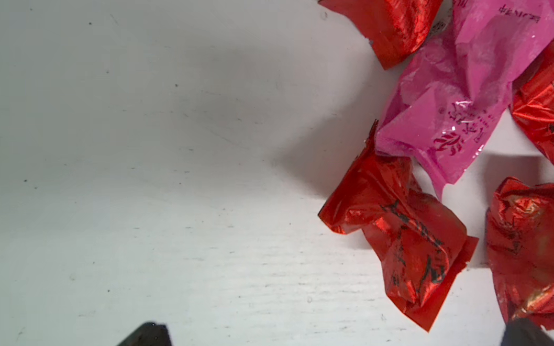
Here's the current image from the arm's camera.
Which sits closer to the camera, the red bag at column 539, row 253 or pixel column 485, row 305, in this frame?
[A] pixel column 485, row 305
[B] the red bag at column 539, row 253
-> B
